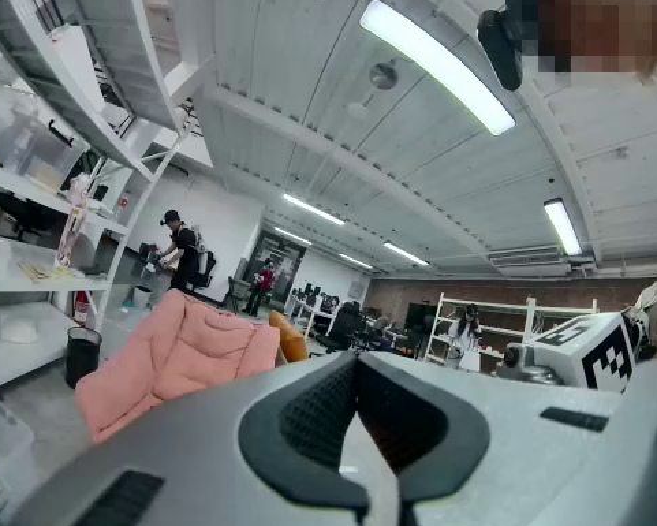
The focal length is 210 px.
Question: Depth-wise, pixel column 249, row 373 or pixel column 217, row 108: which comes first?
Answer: pixel column 249, row 373

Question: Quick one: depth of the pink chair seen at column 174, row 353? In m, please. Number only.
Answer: 0.86

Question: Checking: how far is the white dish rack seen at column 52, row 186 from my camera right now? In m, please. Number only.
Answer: White dish rack not found.

